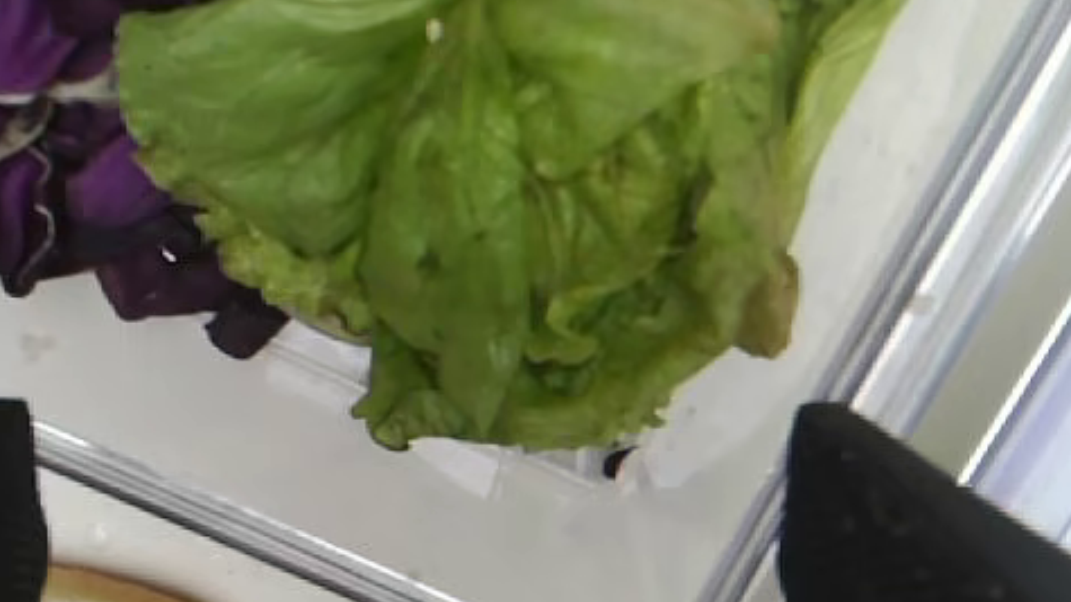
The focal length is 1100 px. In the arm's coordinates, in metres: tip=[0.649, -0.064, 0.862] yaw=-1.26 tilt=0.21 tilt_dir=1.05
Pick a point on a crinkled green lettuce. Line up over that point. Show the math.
Crinkled green lettuce: at (506, 127)
Spot straight below the gripper: (456, 326)
Gap right in the image ≈ 0.007 m
Gap up in the image ≈ 0.030 m
Image right, in the arm's axes = (cos(yaw), sin(yaw)) = (cos(-1.26), sin(-1.26)) = (0.306, -0.952)
Image up, in the arm's axes = (-sin(yaw), cos(yaw)) = (0.952, 0.306)
Move = gap right × image right + gap up × image up = 0.007 × (0.306, -0.952) + 0.030 × (0.952, 0.306) = (0.031, 0.003) m
New position = tip + move = (0.649, -0.064) + (0.031, 0.003) = (0.680, -0.061) m
Length of the move = √(0.031² + 0.003²) = 0.031 m
Lined up before moving (within 0.02 m)? 0.031 ≥ 0.02, so no
